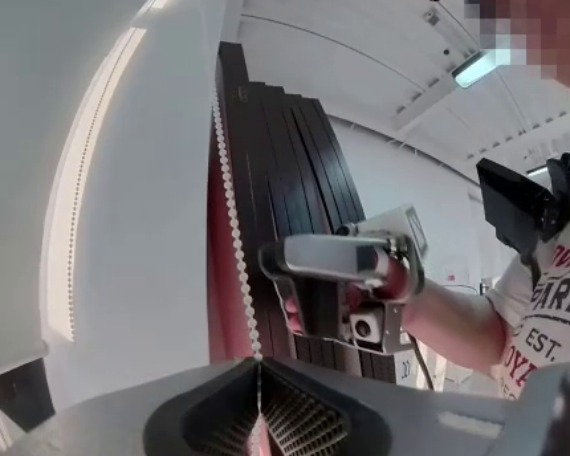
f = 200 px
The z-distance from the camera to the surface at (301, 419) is 6 centimetres.
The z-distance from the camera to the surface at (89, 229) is 20 centimetres.
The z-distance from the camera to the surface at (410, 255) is 17 centimetres.
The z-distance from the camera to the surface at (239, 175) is 35 centimetres.
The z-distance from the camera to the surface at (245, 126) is 39 centimetres.
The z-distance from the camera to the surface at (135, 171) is 25 centimetres.
